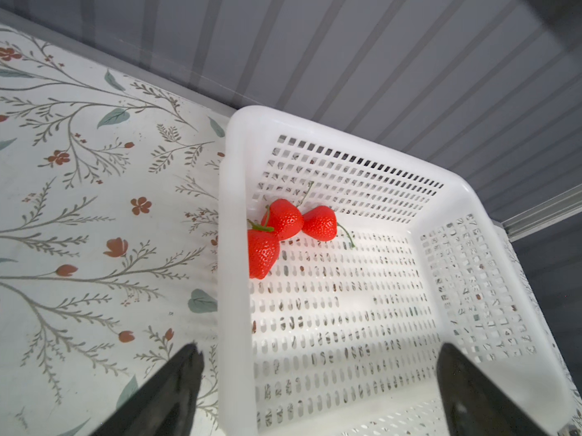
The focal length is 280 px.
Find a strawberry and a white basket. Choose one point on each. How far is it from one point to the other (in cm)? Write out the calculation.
Strawberry: at (283, 218), depth ≈ 27.4 cm
White basket: at (332, 333), depth ≈ 28.4 cm
Gap in the image plane ≈ 12.1 cm
Depth gap = 28.4 − 27.4 = 1.0 cm
Straight-line distance = √(gap in the image plane² + depth gap²) = √(12.1² + 1.0²) = 12.1 cm
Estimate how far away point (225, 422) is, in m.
0.13
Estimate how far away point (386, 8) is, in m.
0.30
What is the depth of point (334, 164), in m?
0.29
